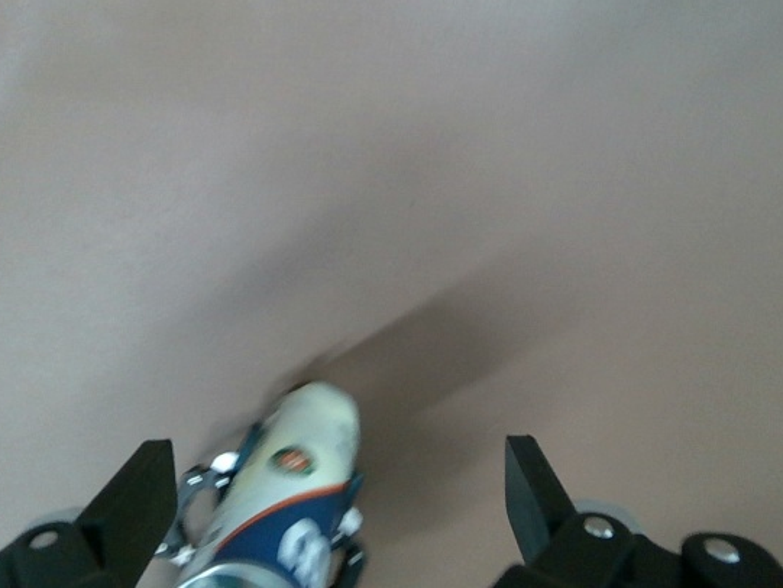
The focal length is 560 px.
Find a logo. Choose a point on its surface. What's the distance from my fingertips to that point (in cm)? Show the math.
Where the fingertips would meet: pixel (341, 446), depth ≈ 16.4 cm
Logo: pixel (293, 461), depth ≈ 36.6 cm
Forward = object depth - fingertip depth = 36.6 - 16.4 = 20.2 cm
Right of the fingertips ≈ -4.5 cm
Down from the fingertips ≈ 8.3 cm
Total distance = √(forward² + right² + down²) = √(20.2² + (-4.5)² + 8.3²) = 22.3 cm
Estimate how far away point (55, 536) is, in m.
0.104
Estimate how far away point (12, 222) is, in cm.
43.6
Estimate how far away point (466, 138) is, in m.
0.392
